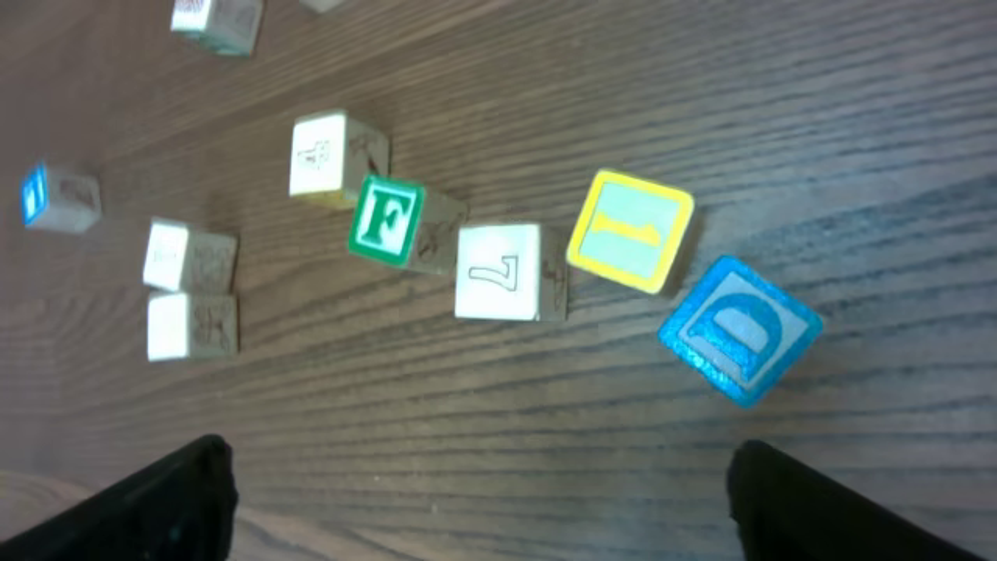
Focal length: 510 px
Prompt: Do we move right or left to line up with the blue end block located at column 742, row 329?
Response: Right.

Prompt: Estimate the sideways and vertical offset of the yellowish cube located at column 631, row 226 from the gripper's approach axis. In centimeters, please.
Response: Aligning the claw with the yellowish cube located at column 631, row 226 in gripper coordinates takes 3.9 cm to the right and 2.5 cm up.

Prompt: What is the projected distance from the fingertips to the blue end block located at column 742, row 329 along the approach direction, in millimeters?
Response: 41 mm more.

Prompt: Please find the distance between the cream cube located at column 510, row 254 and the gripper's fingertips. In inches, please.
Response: Around 3.1 in to the cream cube located at column 510, row 254.

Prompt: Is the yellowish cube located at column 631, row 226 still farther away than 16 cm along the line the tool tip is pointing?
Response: Nope.

